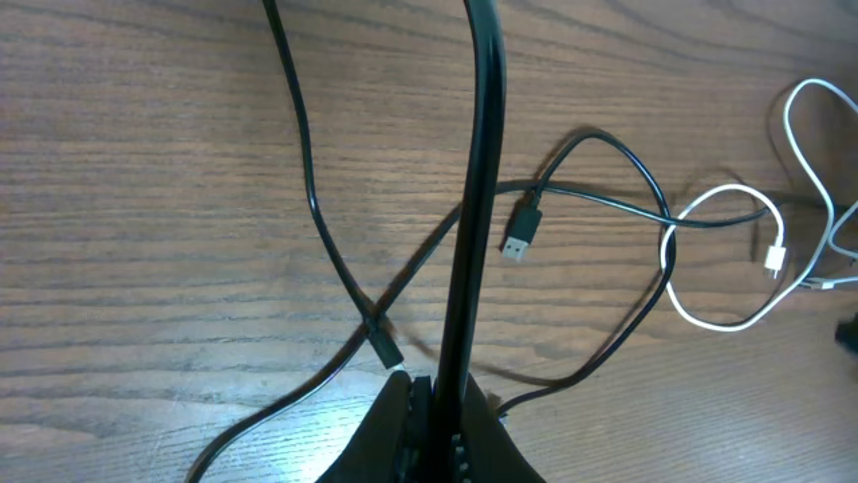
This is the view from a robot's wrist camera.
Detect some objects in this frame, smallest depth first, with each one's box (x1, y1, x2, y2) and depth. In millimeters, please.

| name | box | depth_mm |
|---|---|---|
| black USB cable | [185, 0, 768, 483] | 267 |
| white USB cable | [660, 184, 802, 331] | 341 |
| white USB cable | [783, 78, 858, 290] | 363 |

